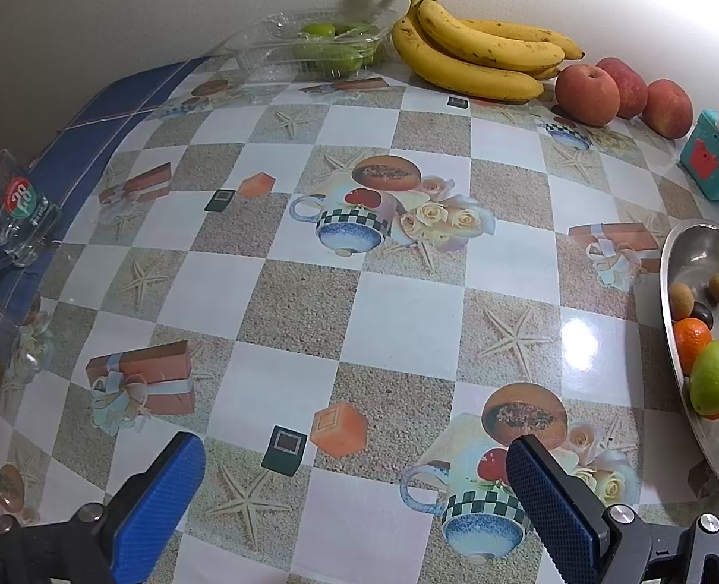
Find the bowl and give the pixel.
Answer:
[703, 249]

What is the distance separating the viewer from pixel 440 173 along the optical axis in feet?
0.903

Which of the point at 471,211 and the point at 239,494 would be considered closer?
the point at 239,494

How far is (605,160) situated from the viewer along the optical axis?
28.2 centimetres

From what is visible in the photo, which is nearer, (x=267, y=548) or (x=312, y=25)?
(x=267, y=548)

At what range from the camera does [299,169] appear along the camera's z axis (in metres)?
0.290

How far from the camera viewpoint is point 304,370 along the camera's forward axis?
20.5 centimetres

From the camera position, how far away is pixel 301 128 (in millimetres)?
316

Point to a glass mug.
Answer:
(9, 213)

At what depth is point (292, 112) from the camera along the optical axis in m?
0.330

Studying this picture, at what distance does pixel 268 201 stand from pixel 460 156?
159 mm

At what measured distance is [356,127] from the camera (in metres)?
0.310

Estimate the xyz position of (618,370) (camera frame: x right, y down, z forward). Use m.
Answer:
(0.168, 0.046, 0.189)

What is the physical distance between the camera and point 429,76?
33.1 cm

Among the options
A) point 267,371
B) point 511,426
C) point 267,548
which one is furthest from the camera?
point 267,371

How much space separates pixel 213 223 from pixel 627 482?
1.121 ft

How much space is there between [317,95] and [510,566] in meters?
0.424

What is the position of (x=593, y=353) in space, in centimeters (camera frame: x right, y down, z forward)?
(14.9, 3.6, 19.6)

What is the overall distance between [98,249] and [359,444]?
28.4cm
